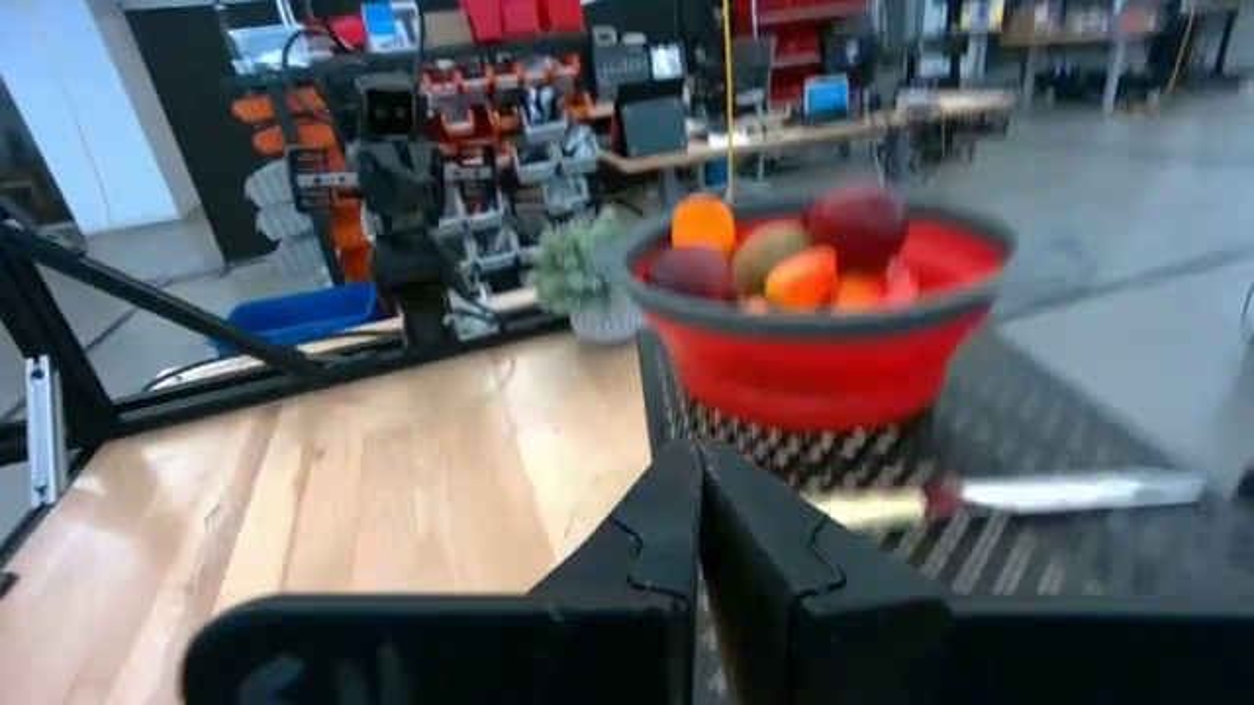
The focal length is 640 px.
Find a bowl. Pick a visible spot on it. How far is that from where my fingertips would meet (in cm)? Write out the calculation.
Where the fingertips would meet: at (691, 462), depth ≈ 10.9 cm
Bowl: at (804, 373), depth ≈ 26.6 cm
Ahead = object depth - fingertip depth = 26.6 - 10.9 = 15.7 cm
Right of the fingertips ≈ 6.2 cm
Down from the fingertips ≈ -1.1 cm
Distance = sqrt(ahead^2 + right^2 + down^2) = sqrt(15.7^2 + 6.2^2 + (-1.1)^2) = 16.9 cm
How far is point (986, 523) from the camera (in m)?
0.24
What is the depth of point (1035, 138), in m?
5.28
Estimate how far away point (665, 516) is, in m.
0.07
